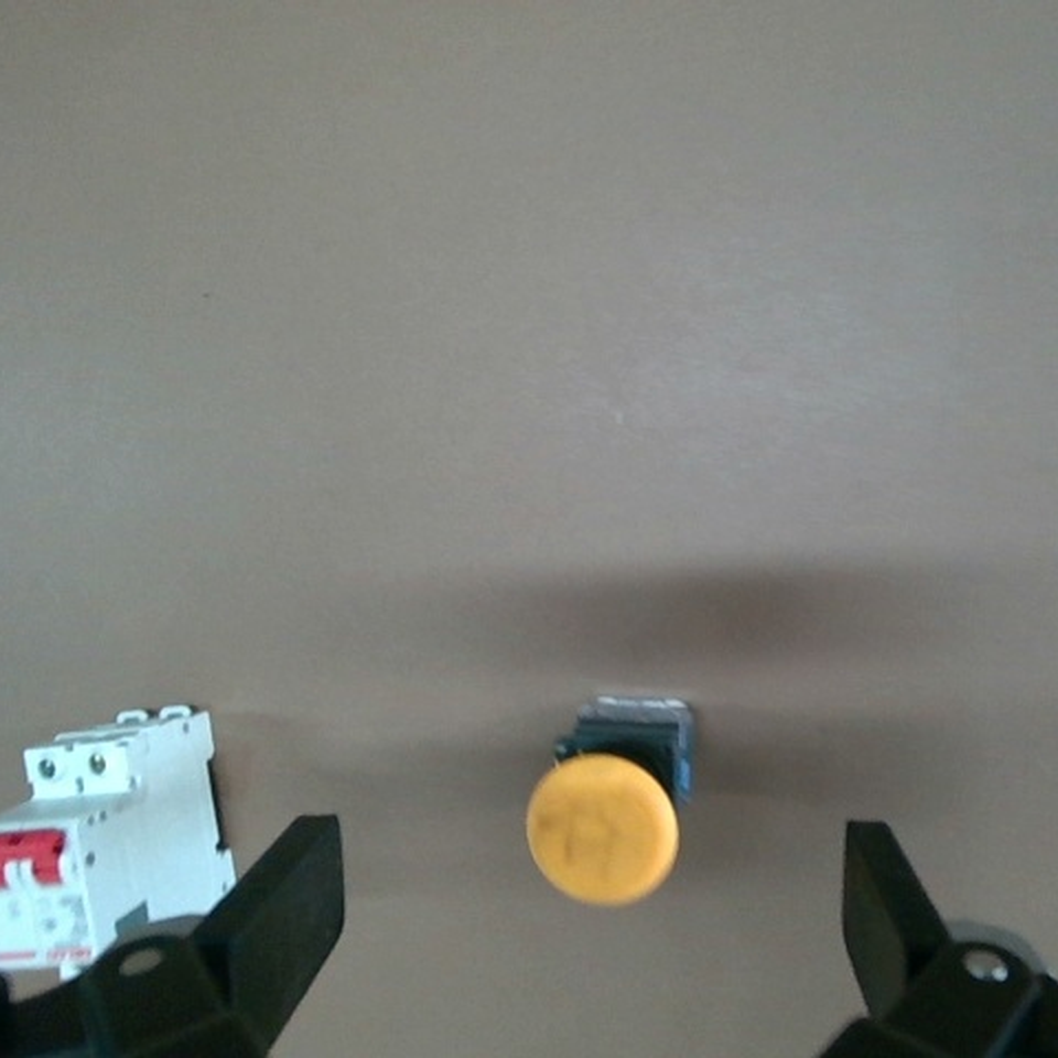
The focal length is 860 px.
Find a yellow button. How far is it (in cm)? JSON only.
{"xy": [600, 821], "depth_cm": 21.8}
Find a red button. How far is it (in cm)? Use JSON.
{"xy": [42, 847], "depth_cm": 24.5}
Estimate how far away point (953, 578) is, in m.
0.279
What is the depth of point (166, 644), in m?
0.311
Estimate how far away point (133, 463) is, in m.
0.307
